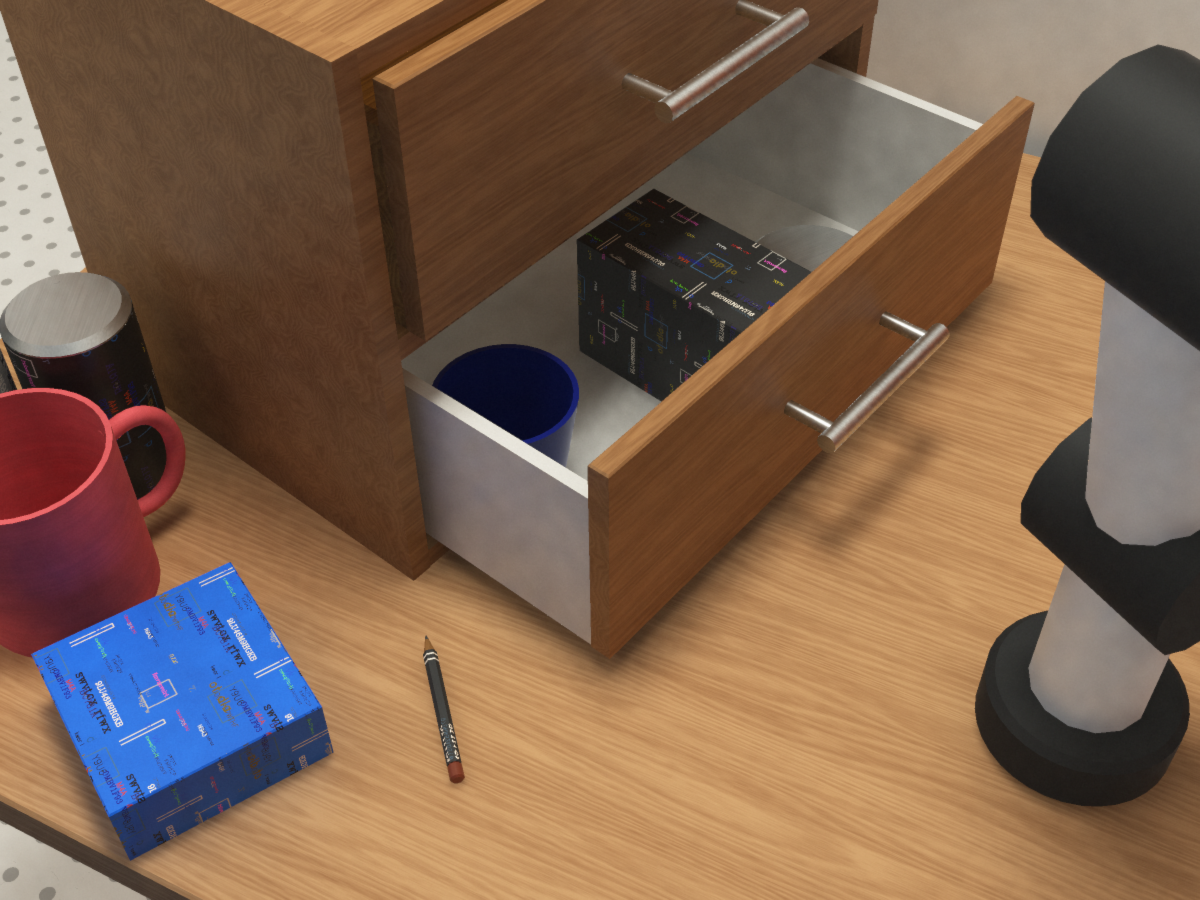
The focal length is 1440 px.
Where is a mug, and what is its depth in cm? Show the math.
Location: (82, 533)
Edge pixels: (93, 403), (93, 625)
Size in pixels = 625 - 403 = 222 px
Physical size ≈ 11.1 cm
Depth = focal length * physical size / size in pixels = 1440 * 11.1 / 222 = 72.0 cm
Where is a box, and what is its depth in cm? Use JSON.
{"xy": [670, 290], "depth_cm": 77.6}
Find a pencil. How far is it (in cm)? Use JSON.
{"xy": [443, 713], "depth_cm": 70.2}
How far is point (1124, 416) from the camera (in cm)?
51.2
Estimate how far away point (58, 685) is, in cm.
67.5
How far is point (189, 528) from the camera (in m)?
0.795
